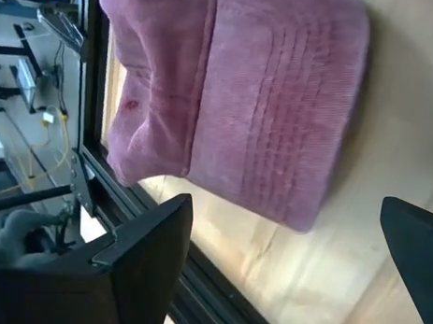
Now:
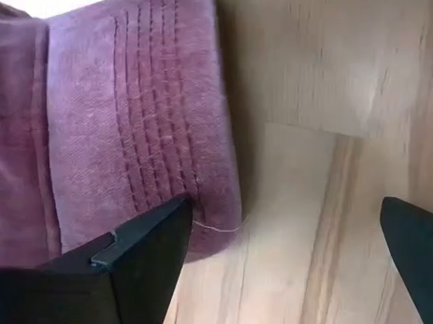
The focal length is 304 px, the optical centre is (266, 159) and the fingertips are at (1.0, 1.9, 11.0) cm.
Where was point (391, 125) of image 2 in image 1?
out of view
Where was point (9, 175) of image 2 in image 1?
[168, 134]
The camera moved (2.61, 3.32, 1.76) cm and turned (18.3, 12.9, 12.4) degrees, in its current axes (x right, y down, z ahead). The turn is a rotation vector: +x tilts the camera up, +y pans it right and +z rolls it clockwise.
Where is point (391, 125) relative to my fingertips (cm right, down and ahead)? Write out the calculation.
Same point in image 1: out of view, so can't triangulate
Depth ≈ 10.7 cm
Right of the camera = (x − centre x) × depth / focal length = (391 − 266) × 10.7 / 304 = 4.4 cm
Down from the camera = (y − centre y) × depth / focal length = (125 − 159) × 10.7 / 304 = -1.2 cm
From the fingertips = (right, down, depth) − fingertips = (4.4, -1.2, 10.7) − (1.0, 1.9, 11.0) = (3.4, -3.1, -0.3) cm
Between the fingers? no
